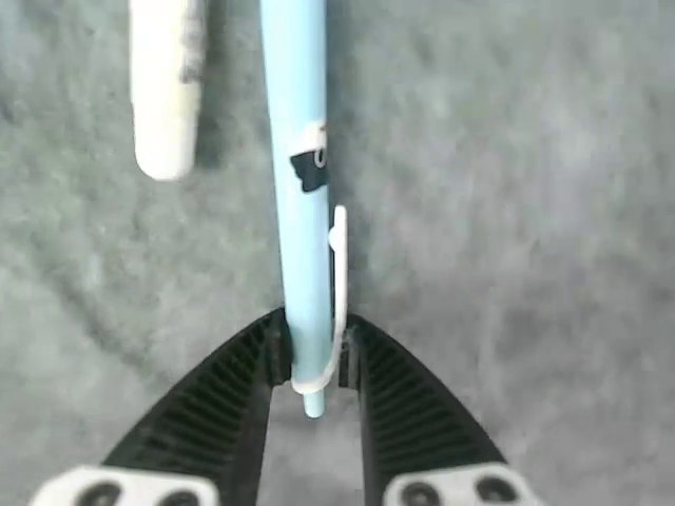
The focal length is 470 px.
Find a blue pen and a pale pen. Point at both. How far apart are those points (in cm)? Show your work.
Blue pen: at (300, 157), depth ~ 9.1 cm
Pale pen: at (167, 96), depth ~ 9.2 cm
Gap across the image ~ 2.8 cm
Depth gap = 9.2 - 9.1 = 0.1 cm
Straight-line distance = sqrt(gap across the image**2 + depth gap**2) = sqrt(2.8**2 + 0.1**2) = 2.8 cm
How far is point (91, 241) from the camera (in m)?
0.12
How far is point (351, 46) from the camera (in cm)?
9.3
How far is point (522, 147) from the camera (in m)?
0.10
